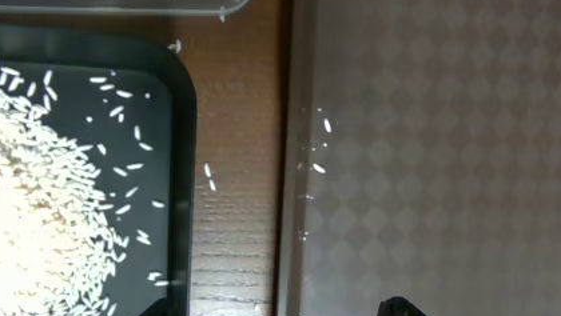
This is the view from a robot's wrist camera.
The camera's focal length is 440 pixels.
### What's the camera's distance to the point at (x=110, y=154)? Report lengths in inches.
7.7 in.

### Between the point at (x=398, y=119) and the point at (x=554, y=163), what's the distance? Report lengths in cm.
10.1 cm.

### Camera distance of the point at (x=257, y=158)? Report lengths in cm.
21.3 cm.

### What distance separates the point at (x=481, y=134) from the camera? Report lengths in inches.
9.3 in.

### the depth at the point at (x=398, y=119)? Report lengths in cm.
22.4 cm.

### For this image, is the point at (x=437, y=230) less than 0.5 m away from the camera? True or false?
True.

